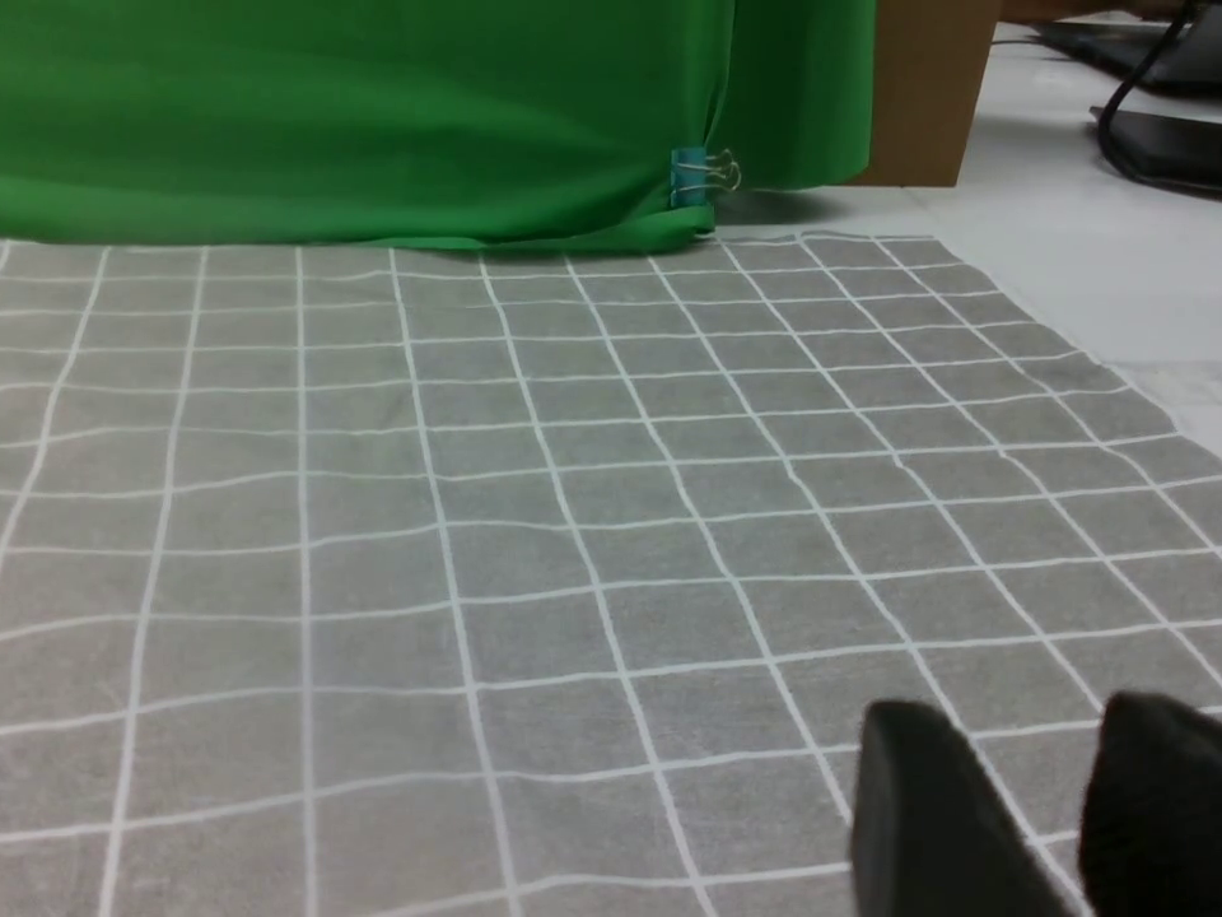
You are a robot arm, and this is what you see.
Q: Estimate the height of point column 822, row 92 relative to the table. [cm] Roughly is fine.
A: It's 7 cm up.
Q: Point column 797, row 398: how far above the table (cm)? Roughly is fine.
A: Its height is 0 cm.
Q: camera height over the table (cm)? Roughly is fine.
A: The camera is at 22 cm.
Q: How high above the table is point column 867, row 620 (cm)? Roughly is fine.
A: Its height is 0 cm.
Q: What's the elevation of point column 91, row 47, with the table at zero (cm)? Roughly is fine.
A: It's 9 cm up.
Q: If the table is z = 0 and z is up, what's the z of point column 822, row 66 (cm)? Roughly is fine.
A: Its height is 8 cm.
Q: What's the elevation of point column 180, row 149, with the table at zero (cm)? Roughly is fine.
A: Its height is 4 cm.
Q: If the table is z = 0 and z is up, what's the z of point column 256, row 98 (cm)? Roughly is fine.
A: Its height is 7 cm.
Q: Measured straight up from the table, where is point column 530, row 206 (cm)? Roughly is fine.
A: It's 2 cm up.
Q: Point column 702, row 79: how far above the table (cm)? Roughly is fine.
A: Its height is 8 cm.
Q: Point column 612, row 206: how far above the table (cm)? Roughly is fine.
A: It's 2 cm up.
